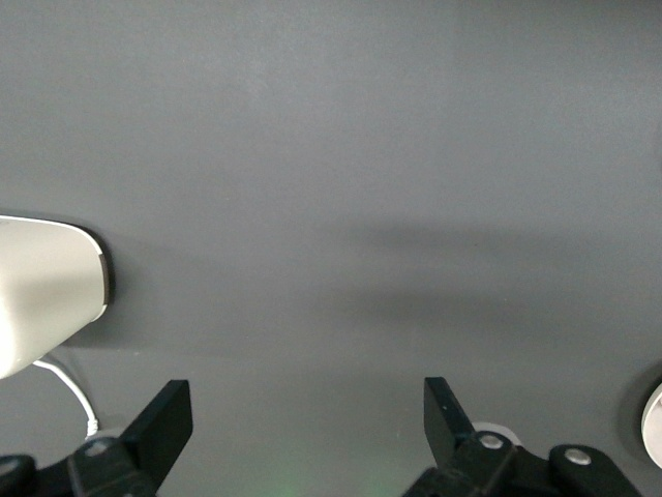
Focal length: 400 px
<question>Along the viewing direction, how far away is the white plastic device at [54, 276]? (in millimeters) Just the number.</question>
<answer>424</answer>
